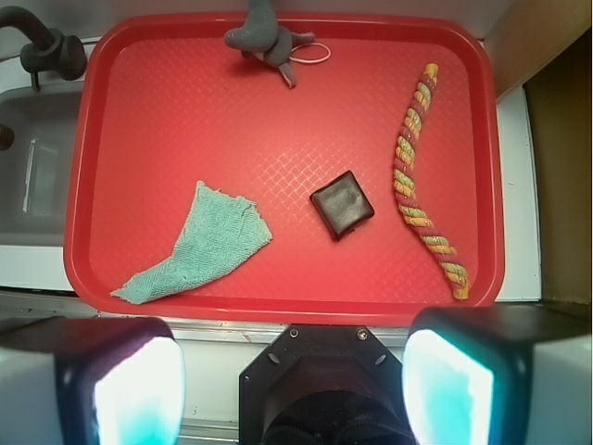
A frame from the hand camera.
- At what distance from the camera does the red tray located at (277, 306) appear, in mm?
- Around 270 mm
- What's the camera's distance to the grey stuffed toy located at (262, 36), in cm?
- Around 25 cm
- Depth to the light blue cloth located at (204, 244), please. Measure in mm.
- Around 275 mm
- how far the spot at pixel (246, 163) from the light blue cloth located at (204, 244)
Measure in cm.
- Around 9 cm
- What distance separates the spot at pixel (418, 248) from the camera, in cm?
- Around 28 cm
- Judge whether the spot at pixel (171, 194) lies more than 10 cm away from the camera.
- Yes
